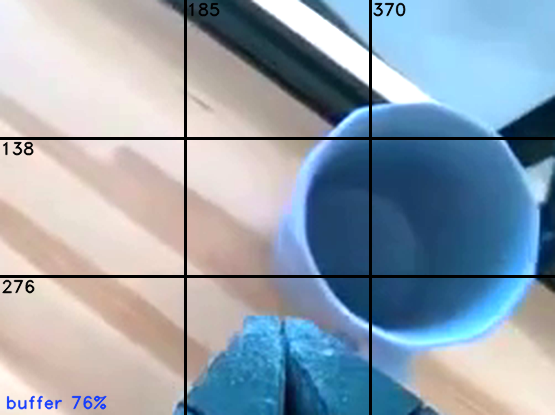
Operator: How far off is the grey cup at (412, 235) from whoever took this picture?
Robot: Roughly 13.3in from the viewpoint.
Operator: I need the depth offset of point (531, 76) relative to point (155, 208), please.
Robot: About 38.3in further away.
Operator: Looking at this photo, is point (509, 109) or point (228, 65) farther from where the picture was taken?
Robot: I'd go with point (509, 109).
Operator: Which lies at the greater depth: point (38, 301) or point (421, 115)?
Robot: Point (38, 301), I'd say.
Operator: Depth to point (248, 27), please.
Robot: Approximately 14.1in.
